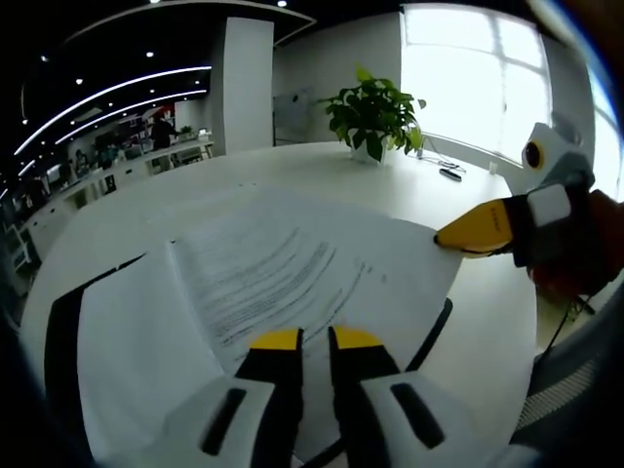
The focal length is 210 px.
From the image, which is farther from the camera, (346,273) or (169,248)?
(169,248)

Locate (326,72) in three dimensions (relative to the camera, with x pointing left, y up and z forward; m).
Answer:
(-0.166, 2.327, 2.291)

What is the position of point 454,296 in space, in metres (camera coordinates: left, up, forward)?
(-0.155, -0.069, 0.181)

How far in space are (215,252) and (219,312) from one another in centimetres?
9.3

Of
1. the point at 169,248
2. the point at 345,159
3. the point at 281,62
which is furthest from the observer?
the point at 281,62

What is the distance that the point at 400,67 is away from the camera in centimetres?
161.4

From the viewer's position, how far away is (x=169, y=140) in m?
3.132

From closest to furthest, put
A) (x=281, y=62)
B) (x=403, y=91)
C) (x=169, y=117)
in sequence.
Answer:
(x=403, y=91) → (x=281, y=62) → (x=169, y=117)

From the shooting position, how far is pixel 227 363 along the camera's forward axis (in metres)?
0.117

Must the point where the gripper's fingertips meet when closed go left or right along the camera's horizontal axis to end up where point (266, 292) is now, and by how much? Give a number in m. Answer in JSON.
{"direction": "left", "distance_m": 0.047}

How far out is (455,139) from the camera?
1.573m

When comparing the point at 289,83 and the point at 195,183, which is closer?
the point at 195,183

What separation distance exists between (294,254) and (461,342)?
0.655 ft

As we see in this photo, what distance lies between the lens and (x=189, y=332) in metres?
0.133

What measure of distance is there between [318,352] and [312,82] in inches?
132.71

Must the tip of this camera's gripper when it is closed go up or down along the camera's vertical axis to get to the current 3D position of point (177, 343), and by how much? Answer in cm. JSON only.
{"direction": "down", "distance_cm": 3.1}

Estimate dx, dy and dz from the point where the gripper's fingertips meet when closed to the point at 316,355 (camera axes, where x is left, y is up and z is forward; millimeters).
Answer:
(2, -27, 12)

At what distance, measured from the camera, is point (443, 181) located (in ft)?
1.935

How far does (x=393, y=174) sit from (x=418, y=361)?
58.2cm

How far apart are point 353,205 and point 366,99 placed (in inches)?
19.20

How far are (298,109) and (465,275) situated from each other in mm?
3288

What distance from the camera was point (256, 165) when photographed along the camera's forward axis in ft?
2.184

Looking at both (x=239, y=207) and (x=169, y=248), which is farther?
(x=239, y=207)

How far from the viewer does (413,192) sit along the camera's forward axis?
1.508 feet

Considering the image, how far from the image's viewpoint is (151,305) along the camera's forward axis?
150 millimetres

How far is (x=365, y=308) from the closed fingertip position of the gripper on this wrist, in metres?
0.059

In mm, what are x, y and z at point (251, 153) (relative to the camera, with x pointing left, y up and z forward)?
(300, 380, 886)
